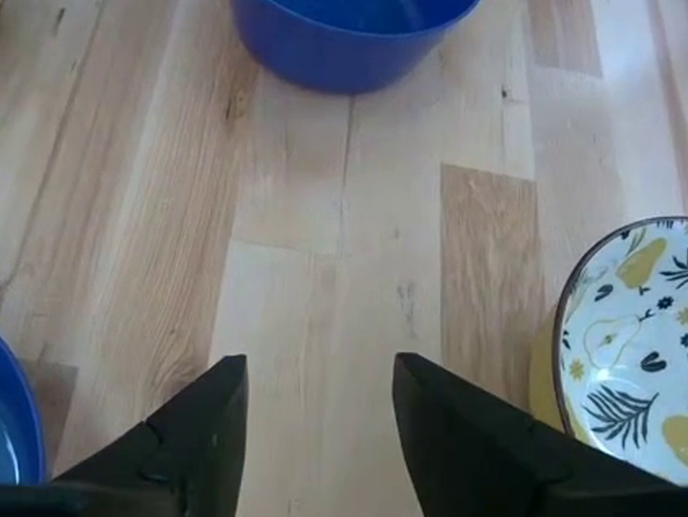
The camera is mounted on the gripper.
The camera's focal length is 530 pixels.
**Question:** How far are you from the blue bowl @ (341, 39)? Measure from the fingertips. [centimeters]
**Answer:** 15.3

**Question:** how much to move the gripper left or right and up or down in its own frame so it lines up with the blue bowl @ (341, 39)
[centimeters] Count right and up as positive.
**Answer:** [1.4, 7.7]

